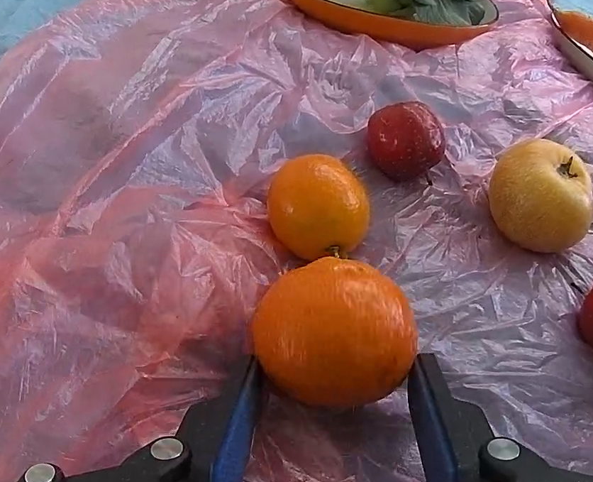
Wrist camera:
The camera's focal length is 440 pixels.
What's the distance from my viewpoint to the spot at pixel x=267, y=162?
6.9 inches

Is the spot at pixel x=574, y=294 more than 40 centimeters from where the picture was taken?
No

